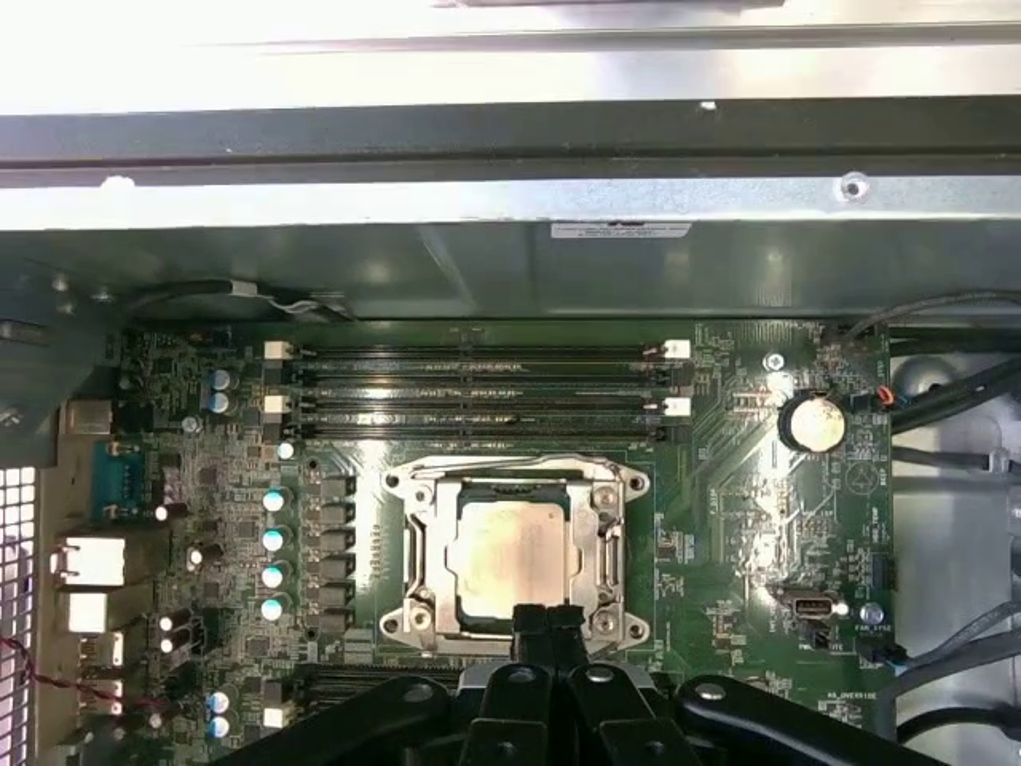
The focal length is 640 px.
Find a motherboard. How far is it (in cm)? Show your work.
Location: (359, 487)
Edges: (170, 546), (890, 526)
Size in pixels = sqrt((890 - 170)**2 + (546 - 526)**2) = 720 px
Real size ~ 27.9 cm
Depth = focal length * real size / size in pixels = 640 * 27.9 / 720 = 24.8 cm
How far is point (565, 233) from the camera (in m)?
0.143
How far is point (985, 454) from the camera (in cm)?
25.0
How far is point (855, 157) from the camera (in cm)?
9.5
